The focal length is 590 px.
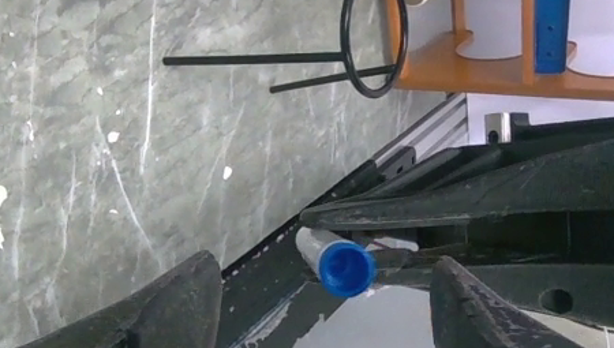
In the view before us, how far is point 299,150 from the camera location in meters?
0.532

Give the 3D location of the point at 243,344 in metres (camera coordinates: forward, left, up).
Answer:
(0.492, 0.052, -0.142)

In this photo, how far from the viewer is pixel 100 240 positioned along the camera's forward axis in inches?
14.61

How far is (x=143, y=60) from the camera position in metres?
0.381

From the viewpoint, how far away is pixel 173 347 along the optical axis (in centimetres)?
10.3

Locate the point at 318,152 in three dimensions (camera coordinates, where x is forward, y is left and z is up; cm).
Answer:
(55.6, -1.2, 2.0)

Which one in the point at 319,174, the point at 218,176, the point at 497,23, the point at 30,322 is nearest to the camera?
the point at 30,322

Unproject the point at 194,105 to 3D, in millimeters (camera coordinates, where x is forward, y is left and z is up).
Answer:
(420, 78, 48)

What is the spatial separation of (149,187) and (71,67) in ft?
0.306

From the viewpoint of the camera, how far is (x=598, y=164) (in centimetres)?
16.8

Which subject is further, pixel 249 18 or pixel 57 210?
pixel 249 18

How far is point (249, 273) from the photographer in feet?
1.610

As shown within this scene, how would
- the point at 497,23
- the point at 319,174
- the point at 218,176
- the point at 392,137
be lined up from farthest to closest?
1. the point at 497,23
2. the point at 392,137
3. the point at 319,174
4. the point at 218,176

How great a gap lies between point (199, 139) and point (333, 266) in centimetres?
29.6

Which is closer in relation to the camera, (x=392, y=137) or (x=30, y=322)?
(x=30, y=322)

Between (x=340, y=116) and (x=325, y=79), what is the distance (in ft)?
0.174

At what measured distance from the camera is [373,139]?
2.099 feet

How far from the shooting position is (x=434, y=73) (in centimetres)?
62.1

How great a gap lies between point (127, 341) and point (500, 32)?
77.5 centimetres

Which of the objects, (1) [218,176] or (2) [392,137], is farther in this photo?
(2) [392,137]

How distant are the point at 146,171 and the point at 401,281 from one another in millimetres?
249

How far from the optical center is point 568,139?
19.4 cm

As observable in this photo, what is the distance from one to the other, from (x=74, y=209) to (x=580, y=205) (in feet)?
0.932
